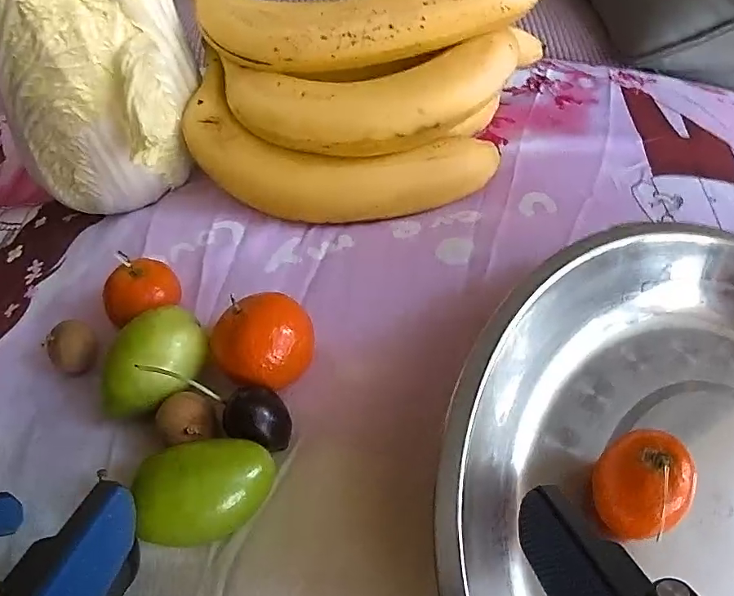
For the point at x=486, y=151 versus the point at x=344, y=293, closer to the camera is the point at x=344, y=293.
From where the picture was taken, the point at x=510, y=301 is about 18 cm away.
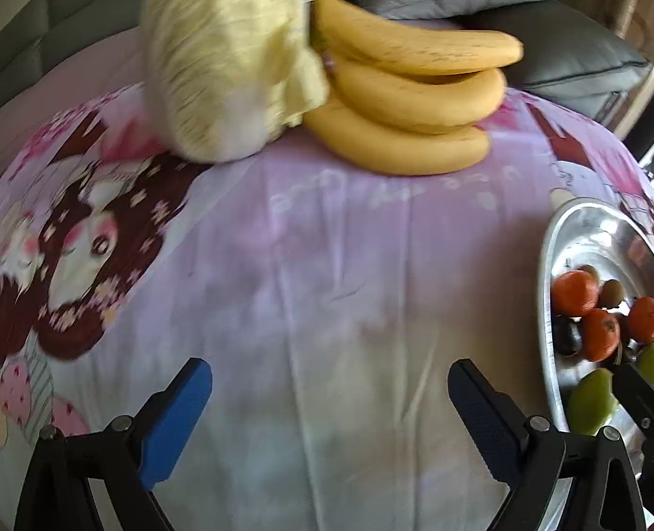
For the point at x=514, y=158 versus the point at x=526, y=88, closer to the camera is the point at x=514, y=158.
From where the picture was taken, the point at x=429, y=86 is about 17 cm away.
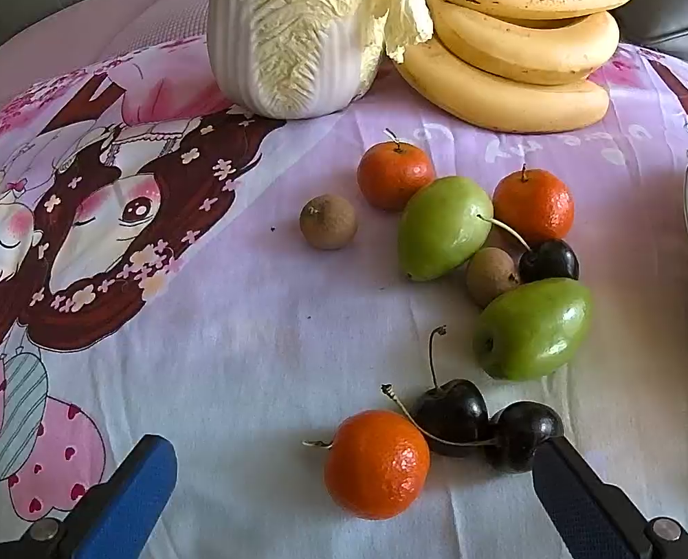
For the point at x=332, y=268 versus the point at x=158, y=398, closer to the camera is the point at x=158, y=398.
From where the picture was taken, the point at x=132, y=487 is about 8 cm away.
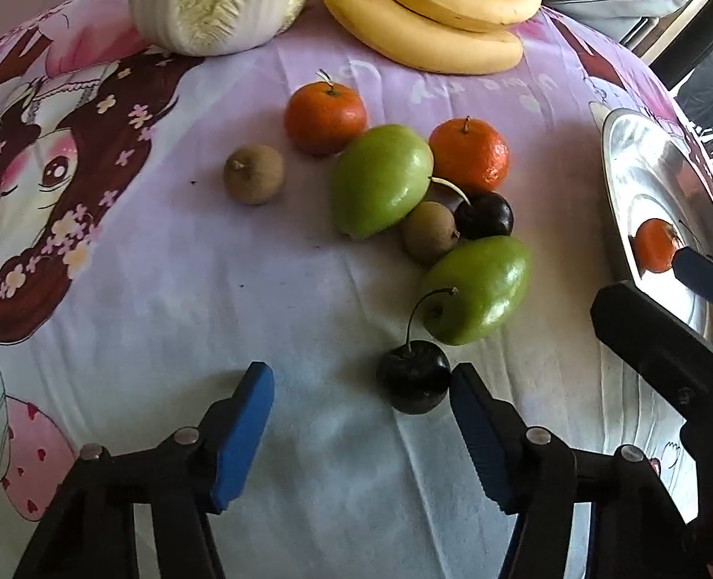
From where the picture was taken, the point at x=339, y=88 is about 14 cm away.
